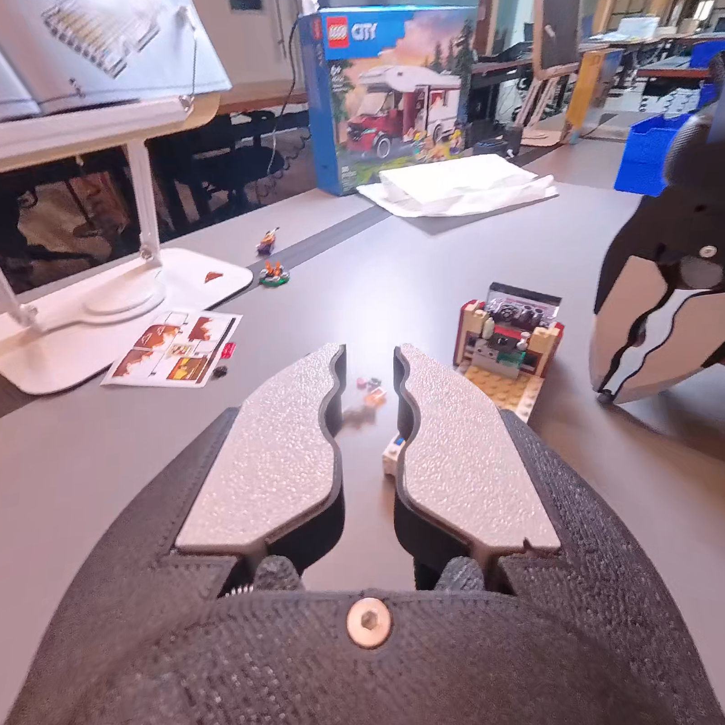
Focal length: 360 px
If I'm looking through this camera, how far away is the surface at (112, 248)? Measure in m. about 1.429 m
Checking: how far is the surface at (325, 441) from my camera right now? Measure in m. about 0.084 m
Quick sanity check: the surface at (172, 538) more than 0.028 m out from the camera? yep
